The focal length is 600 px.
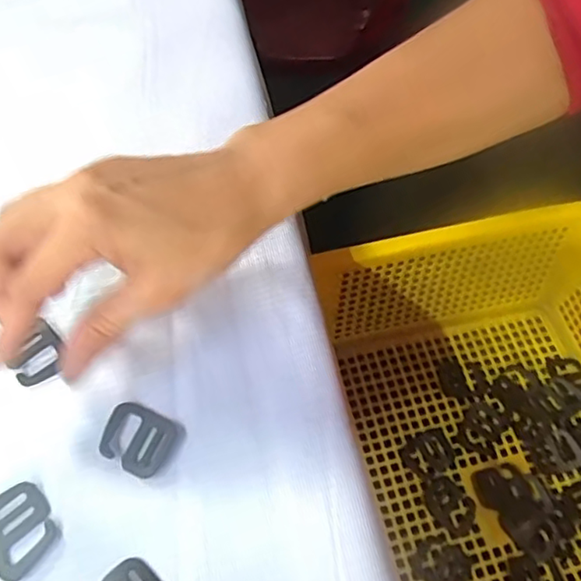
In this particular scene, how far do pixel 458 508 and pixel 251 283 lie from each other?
21.6cm

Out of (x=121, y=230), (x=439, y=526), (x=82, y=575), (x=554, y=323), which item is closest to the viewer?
(x=121, y=230)

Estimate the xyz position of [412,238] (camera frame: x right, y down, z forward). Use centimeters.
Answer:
(7.8, -3.6, 38.0)

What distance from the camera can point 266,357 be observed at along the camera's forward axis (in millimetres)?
289

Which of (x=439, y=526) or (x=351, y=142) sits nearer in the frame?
(x=351, y=142)

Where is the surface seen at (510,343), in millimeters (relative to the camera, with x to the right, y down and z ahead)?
(165, 36, 460)

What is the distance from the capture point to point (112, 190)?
22.7 cm

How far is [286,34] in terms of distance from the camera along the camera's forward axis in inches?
41.77

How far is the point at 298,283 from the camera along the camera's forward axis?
0.996 ft

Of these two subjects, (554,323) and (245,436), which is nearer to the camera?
(245,436)

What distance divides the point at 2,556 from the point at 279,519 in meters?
0.111

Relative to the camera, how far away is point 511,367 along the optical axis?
450 millimetres

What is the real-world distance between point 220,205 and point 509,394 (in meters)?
0.293

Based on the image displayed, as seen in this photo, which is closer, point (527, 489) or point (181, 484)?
point (181, 484)

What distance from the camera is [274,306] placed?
30.0 centimetres

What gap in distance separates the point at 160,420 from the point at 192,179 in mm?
110

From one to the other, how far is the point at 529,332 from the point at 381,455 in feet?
0.497

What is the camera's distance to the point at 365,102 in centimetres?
26.9

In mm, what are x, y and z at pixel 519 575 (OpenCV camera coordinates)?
(139, 169, 395)

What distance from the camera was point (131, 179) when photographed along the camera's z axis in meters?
0.234

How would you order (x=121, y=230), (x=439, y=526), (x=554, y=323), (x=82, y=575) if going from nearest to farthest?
(x=121, y=230) < (x=82, y=575) < (x=439, y=526) < (x=554, y=323)

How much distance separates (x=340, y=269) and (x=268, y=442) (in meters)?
0.139

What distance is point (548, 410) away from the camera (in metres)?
0.439
